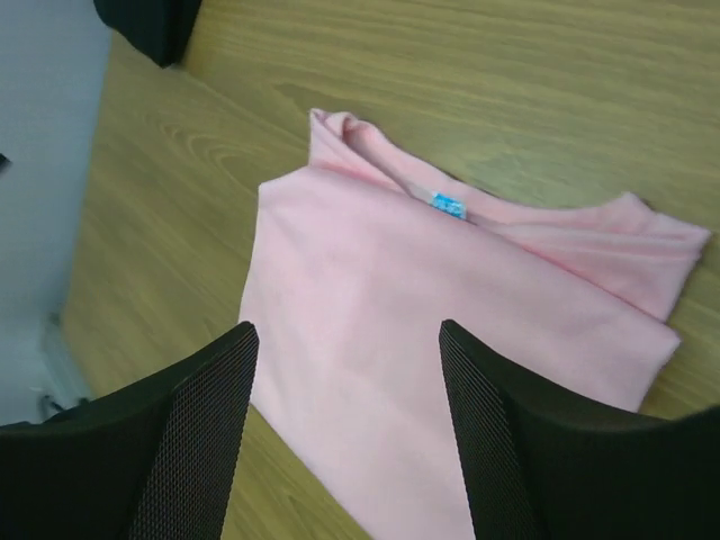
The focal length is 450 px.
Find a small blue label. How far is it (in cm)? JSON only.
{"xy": [443, 203], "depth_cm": 24.7}
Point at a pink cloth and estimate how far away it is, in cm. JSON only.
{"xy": [361, 269], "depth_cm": 25.8}
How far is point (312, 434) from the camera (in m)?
0.29
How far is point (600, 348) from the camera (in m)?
0.20
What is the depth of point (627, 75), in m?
0.19
